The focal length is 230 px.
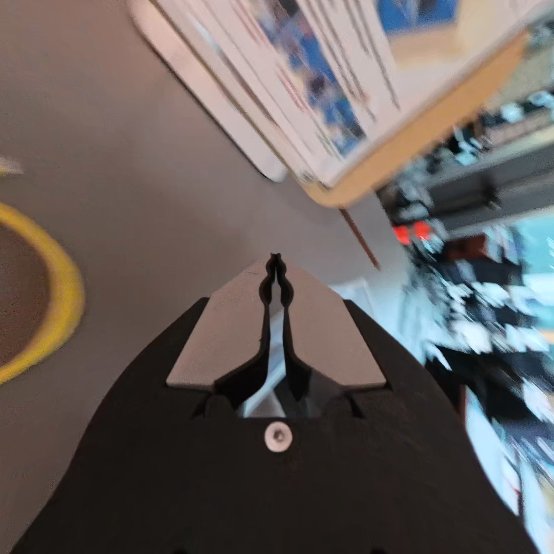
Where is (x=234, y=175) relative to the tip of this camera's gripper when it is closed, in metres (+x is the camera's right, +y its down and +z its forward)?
(-0.056, -0.119, 0.154)

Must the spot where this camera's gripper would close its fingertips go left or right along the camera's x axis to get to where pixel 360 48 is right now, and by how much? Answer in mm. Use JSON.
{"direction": "right", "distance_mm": 74}

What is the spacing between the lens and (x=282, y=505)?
41 mm

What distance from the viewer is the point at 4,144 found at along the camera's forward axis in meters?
0.170

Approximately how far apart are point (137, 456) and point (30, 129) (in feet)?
0.847

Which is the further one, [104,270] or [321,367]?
[104,270]

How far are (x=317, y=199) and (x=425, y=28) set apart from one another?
0.169 m

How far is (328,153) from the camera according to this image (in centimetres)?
26.1

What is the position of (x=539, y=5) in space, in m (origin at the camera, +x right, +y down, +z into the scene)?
(0.221, -0.228, 0.196)

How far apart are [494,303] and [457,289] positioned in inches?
16.76

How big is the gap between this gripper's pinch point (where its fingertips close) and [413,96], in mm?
229

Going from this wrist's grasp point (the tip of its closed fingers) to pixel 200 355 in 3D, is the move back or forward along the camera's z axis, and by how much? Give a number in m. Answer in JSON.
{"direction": "back", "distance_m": 0.081}

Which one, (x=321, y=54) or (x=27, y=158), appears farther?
(x=321, y=54)

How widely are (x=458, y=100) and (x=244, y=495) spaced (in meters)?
0.351

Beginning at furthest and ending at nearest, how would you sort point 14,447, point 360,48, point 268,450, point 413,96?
point 413,96, point 360,48, point 14,447, point 268,450

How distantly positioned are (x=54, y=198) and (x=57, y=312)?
0.091 metres

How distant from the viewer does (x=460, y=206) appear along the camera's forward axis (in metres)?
0.668

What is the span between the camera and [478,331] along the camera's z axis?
405.6 centimetres

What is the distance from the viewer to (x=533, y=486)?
1.848 metres

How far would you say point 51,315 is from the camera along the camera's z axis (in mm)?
178

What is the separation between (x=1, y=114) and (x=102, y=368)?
0.205 meters

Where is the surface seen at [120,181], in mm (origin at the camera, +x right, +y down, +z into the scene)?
(-147, -90, 218)

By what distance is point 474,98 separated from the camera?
23.7 centimetres

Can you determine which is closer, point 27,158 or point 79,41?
point 27,158

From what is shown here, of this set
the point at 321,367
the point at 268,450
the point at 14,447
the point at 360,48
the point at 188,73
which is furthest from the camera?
the point at 188,73

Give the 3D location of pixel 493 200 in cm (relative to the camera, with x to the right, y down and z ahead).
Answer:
(57.6, -20.2, 61.9)

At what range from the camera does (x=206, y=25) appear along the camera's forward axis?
0.184 m
